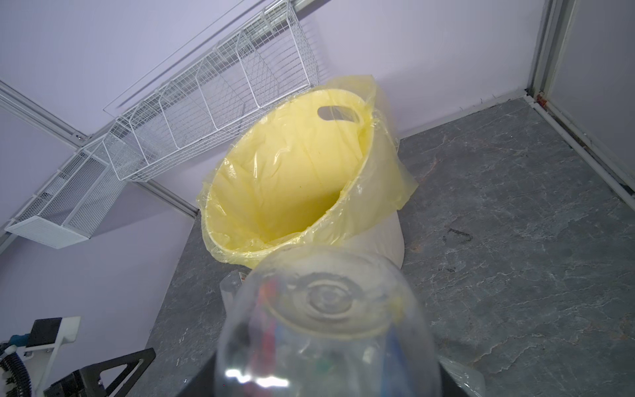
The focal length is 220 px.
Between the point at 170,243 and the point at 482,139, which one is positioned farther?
the point at 170,243

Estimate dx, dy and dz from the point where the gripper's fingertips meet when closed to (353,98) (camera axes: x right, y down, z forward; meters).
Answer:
(0.046, -0.170, 0.210)

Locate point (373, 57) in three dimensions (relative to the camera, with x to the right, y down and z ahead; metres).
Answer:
(0.121, -0.290, 0.515)

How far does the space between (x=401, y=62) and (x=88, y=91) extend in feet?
2.58

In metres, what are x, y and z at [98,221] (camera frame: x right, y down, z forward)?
(-0.555, 0.069, 0.552)

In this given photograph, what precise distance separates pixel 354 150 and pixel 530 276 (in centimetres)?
33.7

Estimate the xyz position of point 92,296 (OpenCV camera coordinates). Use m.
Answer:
(-0.635, 0.274, 0.616)

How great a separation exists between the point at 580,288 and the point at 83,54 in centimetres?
102.7

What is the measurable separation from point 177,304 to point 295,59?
0.74m

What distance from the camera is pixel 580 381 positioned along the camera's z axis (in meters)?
0.28

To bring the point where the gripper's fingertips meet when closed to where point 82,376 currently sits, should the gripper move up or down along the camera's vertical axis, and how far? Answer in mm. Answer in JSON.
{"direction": "down", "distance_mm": 163}

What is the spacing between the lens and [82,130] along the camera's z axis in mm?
660

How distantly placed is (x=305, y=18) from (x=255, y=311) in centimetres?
53.2

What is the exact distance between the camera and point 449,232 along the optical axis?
43.9cm

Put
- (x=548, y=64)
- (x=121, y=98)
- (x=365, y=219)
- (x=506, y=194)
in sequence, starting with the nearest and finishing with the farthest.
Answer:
(x=365, y=219)
(x=506, y=194)
(x=548, y=64)
(x=121, y=98)

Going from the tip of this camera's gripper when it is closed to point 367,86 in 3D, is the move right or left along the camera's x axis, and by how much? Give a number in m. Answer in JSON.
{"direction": "right", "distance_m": 0.057}

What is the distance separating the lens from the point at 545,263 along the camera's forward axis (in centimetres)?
35.1

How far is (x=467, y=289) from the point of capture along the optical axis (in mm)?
377

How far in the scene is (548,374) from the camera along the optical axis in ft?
0.96

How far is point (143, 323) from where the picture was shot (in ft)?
2.22

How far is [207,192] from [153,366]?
0.59 meters

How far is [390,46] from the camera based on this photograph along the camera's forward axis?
49.9cm

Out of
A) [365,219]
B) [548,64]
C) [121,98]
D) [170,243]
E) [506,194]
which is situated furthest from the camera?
[170,243]

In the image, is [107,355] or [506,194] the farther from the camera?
[107,355]

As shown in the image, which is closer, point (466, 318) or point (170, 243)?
point (466, 318)

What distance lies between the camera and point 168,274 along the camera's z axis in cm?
78.0

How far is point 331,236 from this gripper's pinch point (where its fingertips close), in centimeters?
13.5
